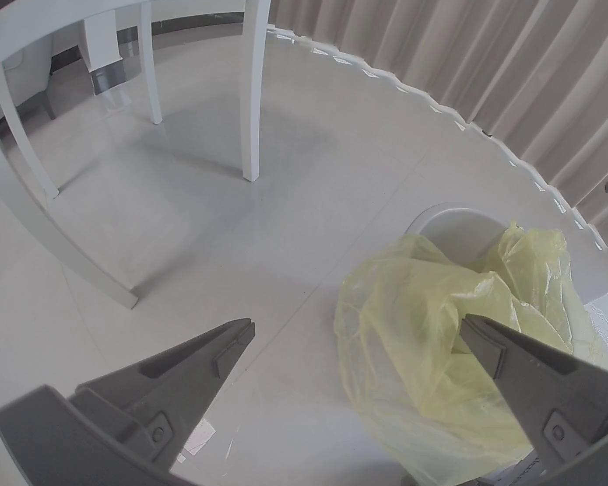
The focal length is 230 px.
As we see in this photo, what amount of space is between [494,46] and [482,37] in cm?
7.6

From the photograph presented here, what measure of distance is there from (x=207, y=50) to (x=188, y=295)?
122.3 cm

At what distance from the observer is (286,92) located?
0.74 metres

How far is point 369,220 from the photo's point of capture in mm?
484

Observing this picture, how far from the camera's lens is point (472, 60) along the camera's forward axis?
2.216 feet

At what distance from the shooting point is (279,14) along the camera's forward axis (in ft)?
3.73

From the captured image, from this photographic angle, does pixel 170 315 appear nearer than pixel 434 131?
Yes

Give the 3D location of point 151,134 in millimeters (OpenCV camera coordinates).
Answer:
(-429, -273, 529)

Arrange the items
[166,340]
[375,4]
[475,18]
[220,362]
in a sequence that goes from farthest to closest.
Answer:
[375,4], [475,18], [166,340], [220,362]

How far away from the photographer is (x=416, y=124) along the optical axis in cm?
77.8

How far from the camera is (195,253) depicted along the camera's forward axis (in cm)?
39.5

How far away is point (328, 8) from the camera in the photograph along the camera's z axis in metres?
0.93

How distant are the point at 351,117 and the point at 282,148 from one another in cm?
32.7

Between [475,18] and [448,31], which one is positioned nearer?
[475,18]

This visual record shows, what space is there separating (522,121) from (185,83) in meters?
1.57

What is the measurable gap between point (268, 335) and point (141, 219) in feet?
1.07

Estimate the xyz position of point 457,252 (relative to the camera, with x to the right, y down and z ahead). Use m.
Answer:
(0.194, 0.017, 0.251)

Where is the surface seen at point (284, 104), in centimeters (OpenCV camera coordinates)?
(-8.1, -45.9, 68.7)

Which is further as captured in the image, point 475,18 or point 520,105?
point 520,105

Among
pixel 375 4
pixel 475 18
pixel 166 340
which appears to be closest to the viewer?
pixel 166 340

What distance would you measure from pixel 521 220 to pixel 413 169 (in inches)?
18.49

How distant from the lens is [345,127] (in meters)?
0.67

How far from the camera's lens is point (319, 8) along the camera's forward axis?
3.138ft
